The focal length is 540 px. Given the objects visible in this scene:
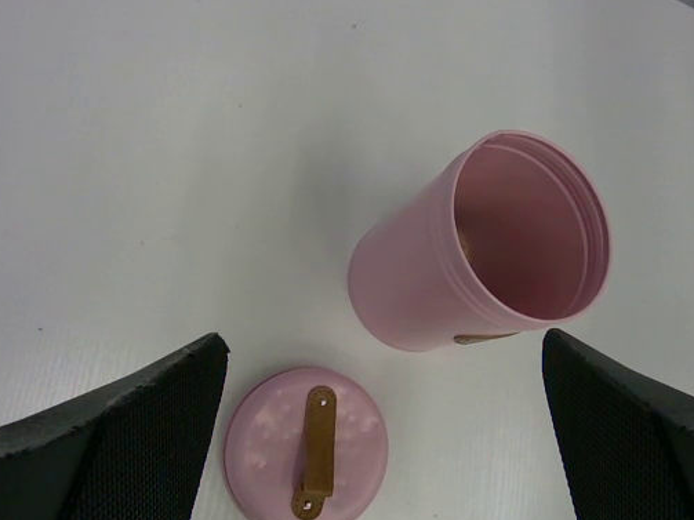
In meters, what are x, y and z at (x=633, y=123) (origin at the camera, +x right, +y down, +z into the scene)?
(0.297, -0.142, 0.540)

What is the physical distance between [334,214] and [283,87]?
0.350 ft

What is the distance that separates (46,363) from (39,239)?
0.077 metres

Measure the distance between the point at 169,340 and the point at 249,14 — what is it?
25.7 cm

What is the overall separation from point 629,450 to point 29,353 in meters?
0.339

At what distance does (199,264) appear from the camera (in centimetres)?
37.3

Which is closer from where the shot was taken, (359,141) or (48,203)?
(48,203)

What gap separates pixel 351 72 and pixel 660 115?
34.8cm

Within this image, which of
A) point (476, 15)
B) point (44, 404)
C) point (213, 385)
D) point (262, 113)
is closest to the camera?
point (213, 385)

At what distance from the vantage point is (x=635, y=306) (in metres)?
0.483

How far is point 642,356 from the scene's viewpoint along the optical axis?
473mm

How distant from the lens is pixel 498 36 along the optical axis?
50.8 centimetres

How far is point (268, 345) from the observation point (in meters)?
0.374

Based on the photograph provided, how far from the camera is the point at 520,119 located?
49.2cm

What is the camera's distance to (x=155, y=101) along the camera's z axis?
0.390 meters

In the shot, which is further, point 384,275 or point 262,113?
point 262,113

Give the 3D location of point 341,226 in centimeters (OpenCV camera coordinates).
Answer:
(-0.4, -2.5, 41.1)

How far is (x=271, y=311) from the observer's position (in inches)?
14.97

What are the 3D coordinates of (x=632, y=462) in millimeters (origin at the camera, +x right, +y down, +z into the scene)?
(50, 35, 89)

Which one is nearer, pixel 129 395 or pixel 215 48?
pixel 129 395

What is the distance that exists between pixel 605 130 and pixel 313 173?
0.310 m

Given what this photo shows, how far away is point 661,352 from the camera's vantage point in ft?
1.579

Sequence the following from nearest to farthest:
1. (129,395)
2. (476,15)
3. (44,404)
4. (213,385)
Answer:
1. (129,395)
2. (213,385)
3. (44,404)
4. (476,15)
